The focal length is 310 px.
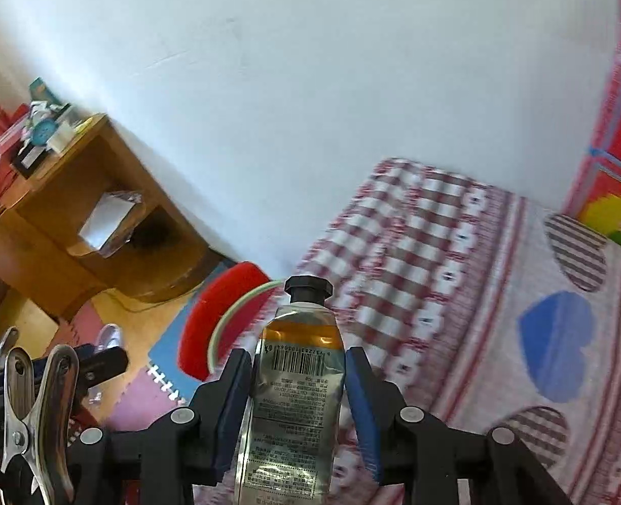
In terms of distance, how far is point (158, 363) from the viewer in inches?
44.09

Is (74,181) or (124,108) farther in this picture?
(74,181)

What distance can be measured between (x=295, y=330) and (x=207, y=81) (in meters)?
0.398

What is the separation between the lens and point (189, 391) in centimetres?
101.6

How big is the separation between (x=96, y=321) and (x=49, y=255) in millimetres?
461

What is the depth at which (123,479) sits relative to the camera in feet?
0.179

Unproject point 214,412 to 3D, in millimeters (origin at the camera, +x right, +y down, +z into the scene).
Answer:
(-27, 44, 76)

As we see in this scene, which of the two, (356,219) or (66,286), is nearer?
(356,219)

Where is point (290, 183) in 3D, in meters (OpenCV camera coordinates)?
(-0.031, -0.109, 0.485)

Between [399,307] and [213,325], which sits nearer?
[399,307]

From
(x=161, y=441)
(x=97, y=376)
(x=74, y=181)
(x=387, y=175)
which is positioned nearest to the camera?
(x=161, y=441)

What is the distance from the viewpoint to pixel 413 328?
0.667 feet

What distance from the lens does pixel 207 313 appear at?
62.1 centimetres

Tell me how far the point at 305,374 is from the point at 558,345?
0.190 m

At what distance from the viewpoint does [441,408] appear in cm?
16.8

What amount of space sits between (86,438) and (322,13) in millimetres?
308

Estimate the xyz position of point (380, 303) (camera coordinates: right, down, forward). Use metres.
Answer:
(0.051, 0.037, 0.220)

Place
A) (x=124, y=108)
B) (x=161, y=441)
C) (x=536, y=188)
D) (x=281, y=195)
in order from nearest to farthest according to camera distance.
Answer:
1. (x=161, y=441)
2. (x=536, y=188)
3. (x=281, y=195)
4. (x=124, y=108)

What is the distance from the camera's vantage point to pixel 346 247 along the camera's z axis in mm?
257

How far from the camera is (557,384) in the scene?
0.490ft

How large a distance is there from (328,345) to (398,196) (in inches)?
7.75

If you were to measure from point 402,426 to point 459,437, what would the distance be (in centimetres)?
1.7

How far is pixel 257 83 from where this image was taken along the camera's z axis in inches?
13.10
